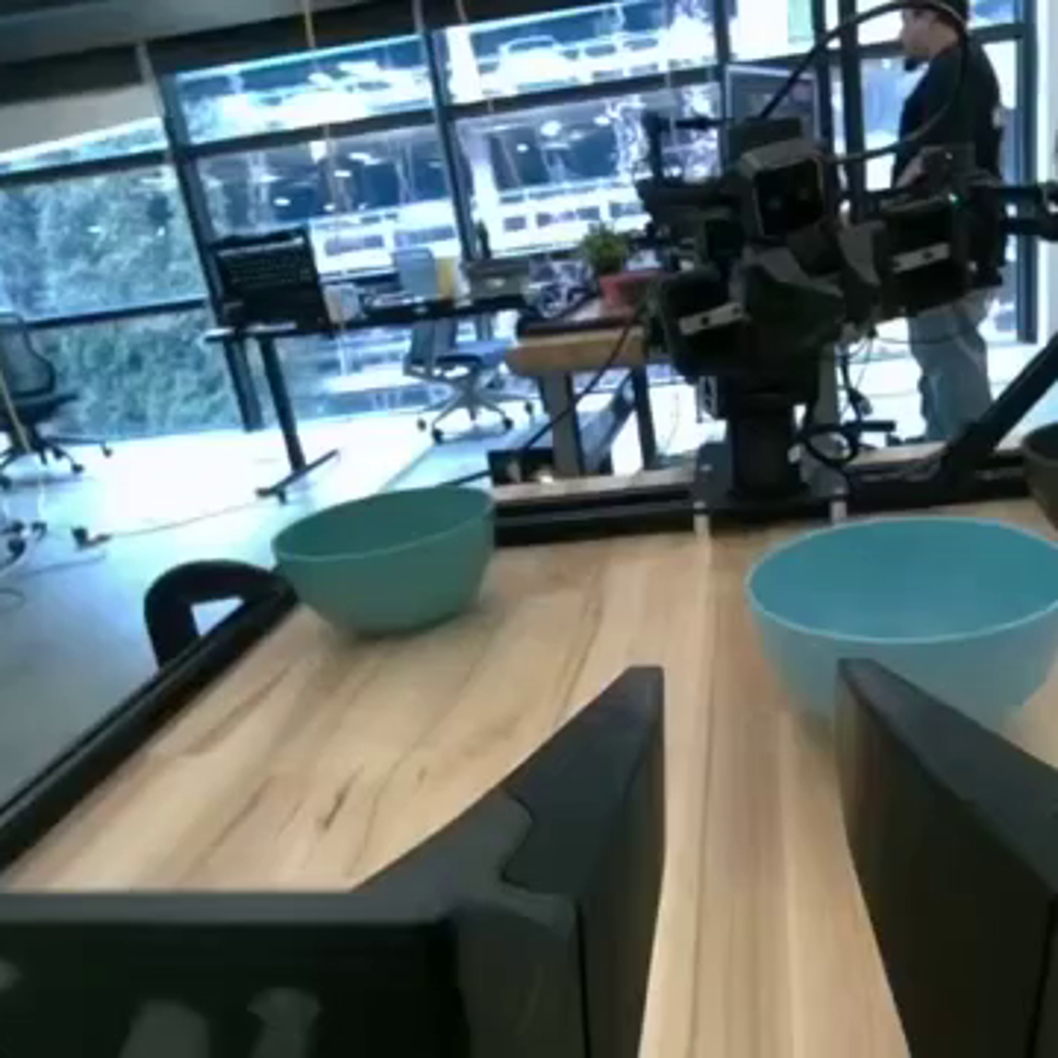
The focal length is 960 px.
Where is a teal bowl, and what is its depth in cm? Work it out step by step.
Position in the image: (383, 559)
Opposite edges: (287, 578), (493, 548)
Apparent size = sqrt((493 - 287)^2 + (578 - 548)^2) = 208 px
True size: about 13.5 cm
Depth = focal length * true size / apparent size = 960 * 13.5 / 208 = 62.3 cm
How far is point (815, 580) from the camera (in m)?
0.484
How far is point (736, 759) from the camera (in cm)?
45.1
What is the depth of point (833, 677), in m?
0.402
